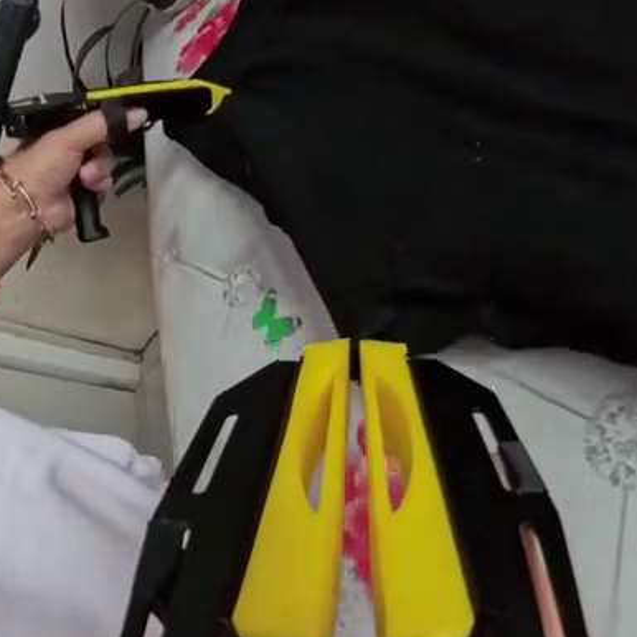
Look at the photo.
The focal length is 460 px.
Operator: Estimate the camera's range to point (246, 342).
Robot: around 30.2 cm
Operator: From the camera, how far is point (622, 212)?
Robot: around 14.7 cm
Operator: Would you say point (375, 150) lies more than 60 cm from where the camera is?
Robot: no
Operator: Is point (547, 332) at less than 30 cm from the camera?
Robot: yes
Operator: Tell me the distance between the camera and point (345, 212).
Robot: around 23.2 cm
Operator: Is point (131, 228) nearer the camera than point (109, 419) is?
Robot: yes
Operator: distance from point (547, 332) to point (622, 212)?
Robot: around 5.4 cm
